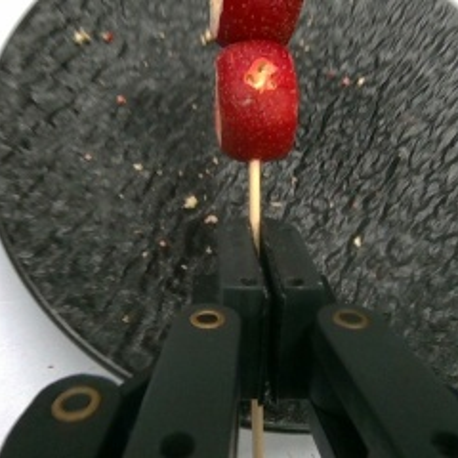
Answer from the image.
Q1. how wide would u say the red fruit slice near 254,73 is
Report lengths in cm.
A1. around 1.8 centimetres

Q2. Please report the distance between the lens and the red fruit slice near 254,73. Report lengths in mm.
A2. around 91 millimetres

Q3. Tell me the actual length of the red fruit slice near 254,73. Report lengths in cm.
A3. around 2.7 centimetres

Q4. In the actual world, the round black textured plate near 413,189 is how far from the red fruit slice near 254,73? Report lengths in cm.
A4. around 9.9 centimetres

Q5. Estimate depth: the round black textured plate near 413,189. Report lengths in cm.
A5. around 16.0 centimetres

